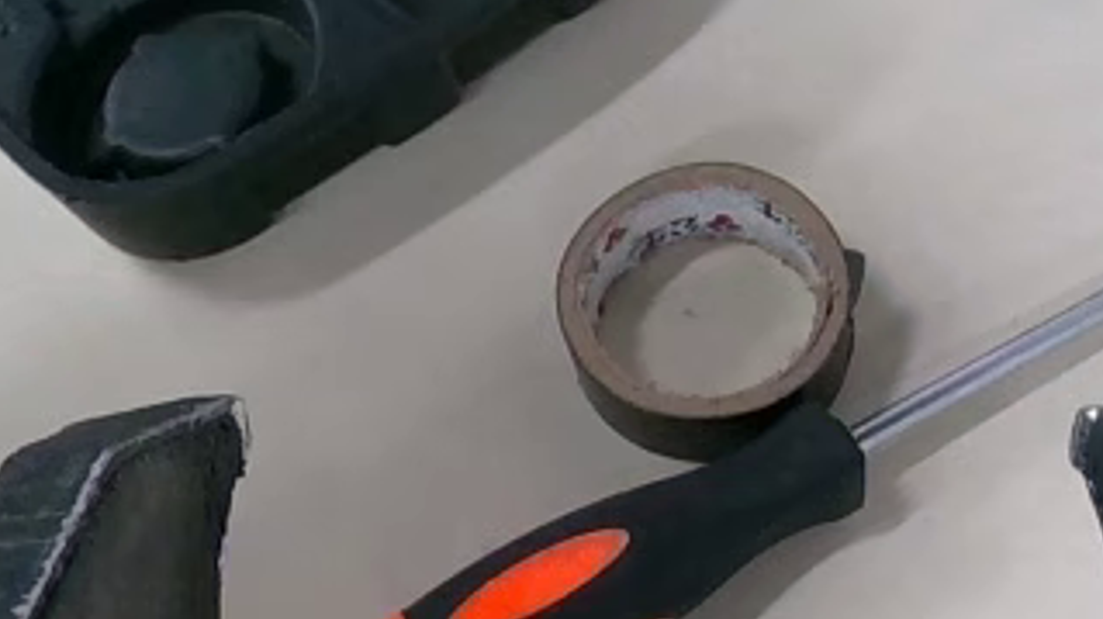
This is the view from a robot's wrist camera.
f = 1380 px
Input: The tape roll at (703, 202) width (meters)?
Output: 0.048
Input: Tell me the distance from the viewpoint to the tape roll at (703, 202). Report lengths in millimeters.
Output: 245
